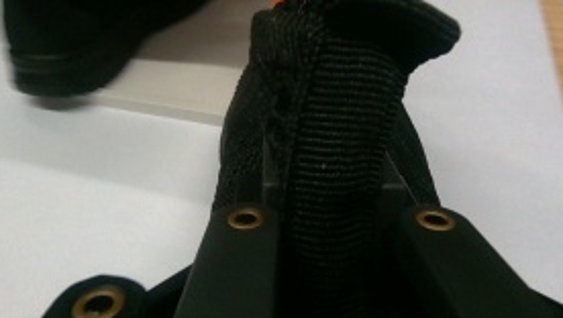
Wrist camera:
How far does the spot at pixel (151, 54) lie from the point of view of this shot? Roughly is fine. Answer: About 41 cm.
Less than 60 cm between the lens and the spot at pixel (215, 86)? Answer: Yes
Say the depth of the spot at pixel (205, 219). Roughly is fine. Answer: The depth is 28 cm.
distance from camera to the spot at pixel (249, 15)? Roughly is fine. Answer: Looks like 45 cm.
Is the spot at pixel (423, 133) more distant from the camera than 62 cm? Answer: No
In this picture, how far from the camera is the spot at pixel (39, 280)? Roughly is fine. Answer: 26 cm.
